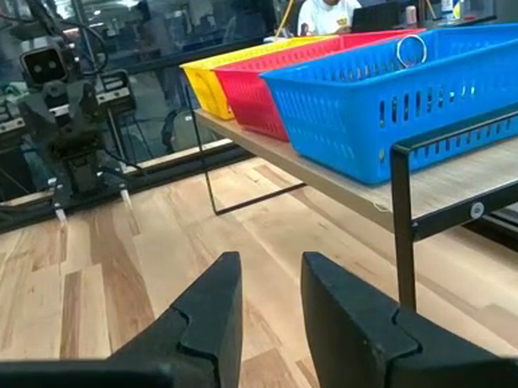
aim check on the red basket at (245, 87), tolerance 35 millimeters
Yes
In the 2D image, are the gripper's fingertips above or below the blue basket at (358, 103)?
Below
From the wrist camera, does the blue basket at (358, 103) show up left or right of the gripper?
right
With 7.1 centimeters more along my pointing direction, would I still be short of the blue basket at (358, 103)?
Yes
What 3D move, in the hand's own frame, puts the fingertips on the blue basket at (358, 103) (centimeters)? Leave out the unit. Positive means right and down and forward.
4.3, -2.5, 10.4
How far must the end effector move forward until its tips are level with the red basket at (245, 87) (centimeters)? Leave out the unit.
26.1
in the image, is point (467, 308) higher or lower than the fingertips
Lower
